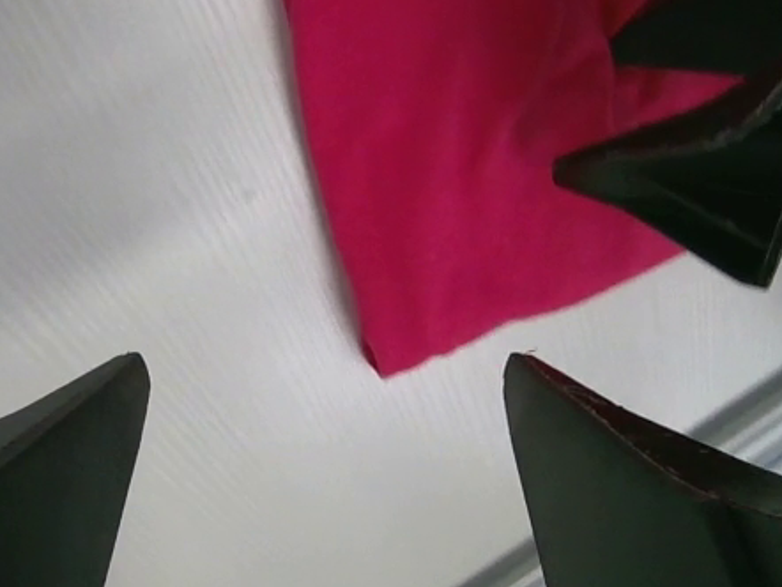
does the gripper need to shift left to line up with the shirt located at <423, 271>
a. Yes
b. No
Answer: b
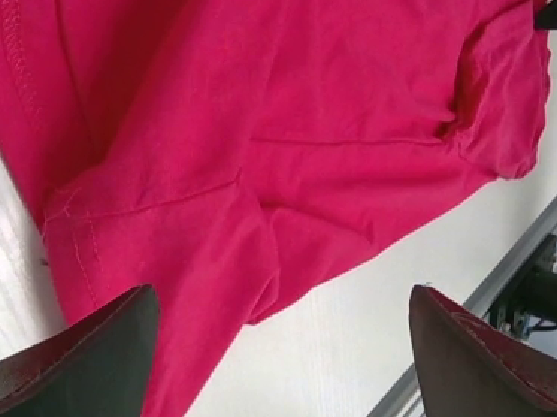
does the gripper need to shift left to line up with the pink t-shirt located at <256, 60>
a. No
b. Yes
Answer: b
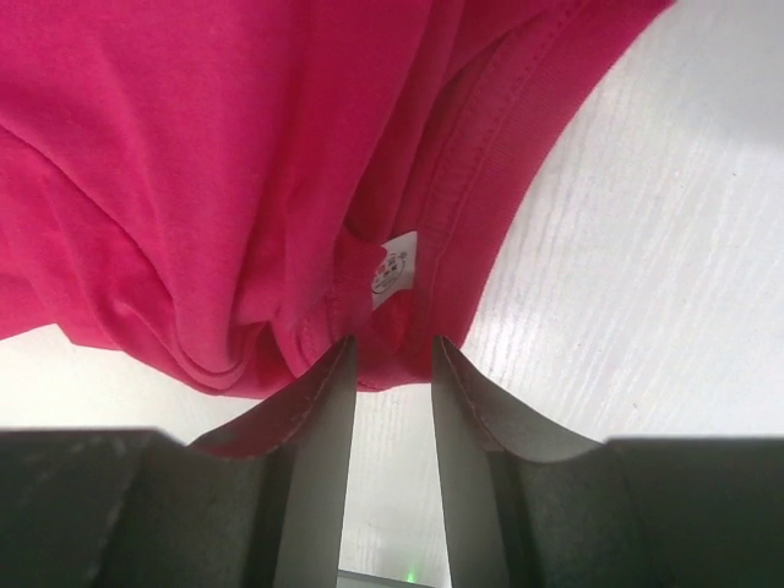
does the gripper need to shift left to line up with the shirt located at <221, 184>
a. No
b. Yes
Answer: b
